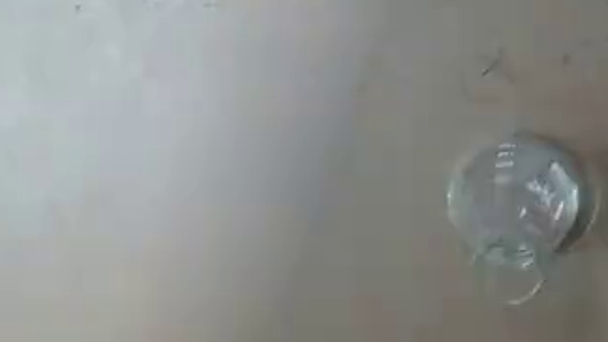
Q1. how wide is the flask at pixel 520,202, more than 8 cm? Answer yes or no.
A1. yes

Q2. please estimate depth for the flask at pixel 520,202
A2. 19.2 in

